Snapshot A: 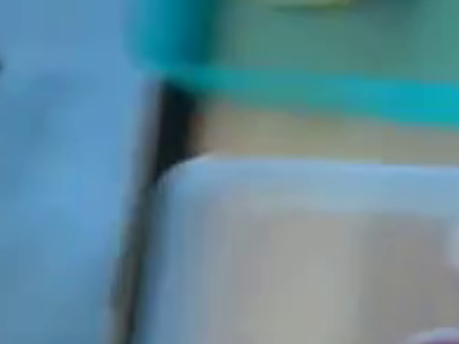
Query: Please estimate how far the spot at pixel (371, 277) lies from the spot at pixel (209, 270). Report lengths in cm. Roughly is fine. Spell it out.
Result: Nine centimetres
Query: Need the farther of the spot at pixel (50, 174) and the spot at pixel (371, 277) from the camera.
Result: The spot at pixel (50, 174)
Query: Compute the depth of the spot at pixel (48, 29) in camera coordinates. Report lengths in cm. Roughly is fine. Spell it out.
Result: One hundred sixty-four centimetres
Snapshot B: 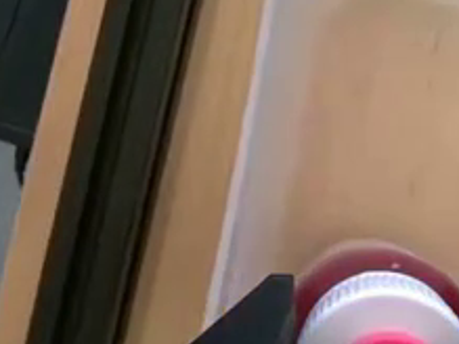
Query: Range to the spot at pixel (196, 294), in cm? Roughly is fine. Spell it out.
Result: Nineteen centimetres
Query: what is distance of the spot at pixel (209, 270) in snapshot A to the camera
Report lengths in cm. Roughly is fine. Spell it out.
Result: Forty centimetres
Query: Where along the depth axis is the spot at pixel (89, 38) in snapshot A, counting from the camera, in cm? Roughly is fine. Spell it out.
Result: One hundred fifty-nine centimetres
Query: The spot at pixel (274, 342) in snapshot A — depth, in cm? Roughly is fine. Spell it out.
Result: Thirty-eight centimetres
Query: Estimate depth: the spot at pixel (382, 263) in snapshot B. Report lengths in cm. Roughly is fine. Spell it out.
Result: Ten centimetres
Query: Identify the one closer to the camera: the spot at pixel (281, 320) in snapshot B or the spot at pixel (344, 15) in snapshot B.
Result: The spot at pixel (281, 320) in snapshot B
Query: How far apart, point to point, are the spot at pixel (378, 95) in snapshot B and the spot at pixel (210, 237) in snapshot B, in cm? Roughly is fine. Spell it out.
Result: Six centimetres
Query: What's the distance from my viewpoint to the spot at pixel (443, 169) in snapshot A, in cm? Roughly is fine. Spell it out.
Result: Thirty-six centimetres
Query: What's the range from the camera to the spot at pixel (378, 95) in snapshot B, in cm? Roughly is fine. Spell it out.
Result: Nineteen centimetres
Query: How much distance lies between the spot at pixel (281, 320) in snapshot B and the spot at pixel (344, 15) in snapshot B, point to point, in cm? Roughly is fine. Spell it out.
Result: Twelve centimetres
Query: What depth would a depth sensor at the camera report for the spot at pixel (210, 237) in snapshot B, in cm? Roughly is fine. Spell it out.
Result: Nineteen centimetres
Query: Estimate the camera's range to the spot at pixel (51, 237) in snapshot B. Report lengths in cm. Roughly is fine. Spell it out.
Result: Seventeen centimetres
